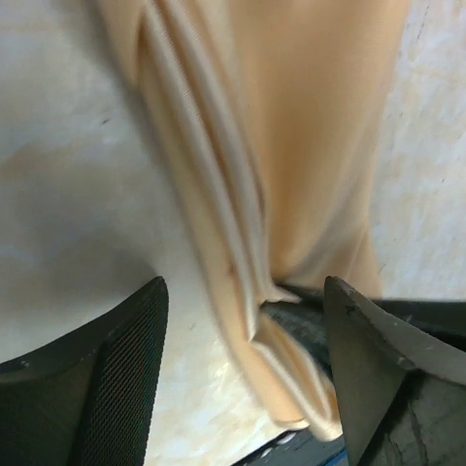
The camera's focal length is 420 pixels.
Question: How far to go forward till I'm level with the cloth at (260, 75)?
1: 0.03 m
2: 0.05 m
3: 0.17 m
4: 0.09 m
Answer: 2: 0.05 m

